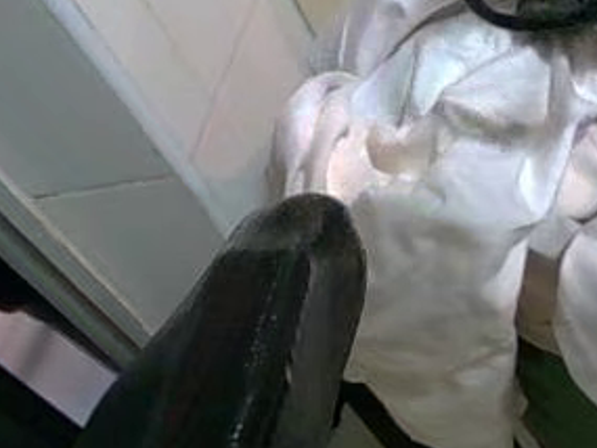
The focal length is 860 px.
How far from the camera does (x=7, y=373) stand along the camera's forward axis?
68.0 centimetres

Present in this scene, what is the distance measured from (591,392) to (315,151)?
0.16 metres

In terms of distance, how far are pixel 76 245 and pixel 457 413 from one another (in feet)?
1.23

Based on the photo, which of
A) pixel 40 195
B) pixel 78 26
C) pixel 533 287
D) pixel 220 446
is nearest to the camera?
pixel 220 446

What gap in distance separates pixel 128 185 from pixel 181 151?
0.06 metres

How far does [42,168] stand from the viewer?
2.037ft

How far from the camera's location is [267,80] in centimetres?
68.5

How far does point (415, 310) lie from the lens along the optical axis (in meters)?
0.36

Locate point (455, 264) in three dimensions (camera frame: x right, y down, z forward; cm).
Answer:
(6.4, 1.7, 34.4)

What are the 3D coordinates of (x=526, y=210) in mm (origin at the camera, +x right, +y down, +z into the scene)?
(93, -5, 339)

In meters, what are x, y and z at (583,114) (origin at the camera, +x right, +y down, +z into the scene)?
(0.122, -0.047, 0.352)

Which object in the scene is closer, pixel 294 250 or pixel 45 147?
pixel 294 250

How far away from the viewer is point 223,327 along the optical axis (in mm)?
71

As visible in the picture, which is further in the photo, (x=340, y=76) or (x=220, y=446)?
(x=340, y=76)

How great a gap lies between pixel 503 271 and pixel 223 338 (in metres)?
0.29

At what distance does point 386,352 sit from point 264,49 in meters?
0.36

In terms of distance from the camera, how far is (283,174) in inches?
15.13

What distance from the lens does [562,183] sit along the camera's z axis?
350mm

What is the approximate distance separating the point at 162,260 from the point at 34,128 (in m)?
0.16

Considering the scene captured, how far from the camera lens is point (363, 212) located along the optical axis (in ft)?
1.15

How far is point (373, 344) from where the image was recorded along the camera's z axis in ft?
1.30

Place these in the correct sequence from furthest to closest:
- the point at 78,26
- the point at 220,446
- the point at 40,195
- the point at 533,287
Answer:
the point at 40,195 → the point at 78,26 → the point at 533,287 → the point at 220,446
